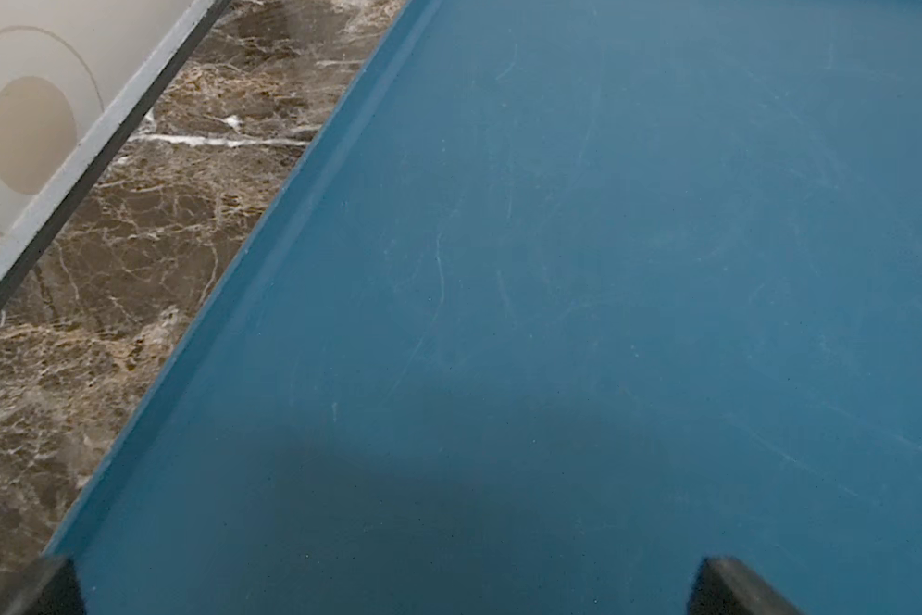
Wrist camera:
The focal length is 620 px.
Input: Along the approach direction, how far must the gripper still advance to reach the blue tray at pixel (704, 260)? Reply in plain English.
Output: Along where the gripper points, the separation between its tips and the blue tray is 0.121 meters.
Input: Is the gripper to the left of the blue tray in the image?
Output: yes
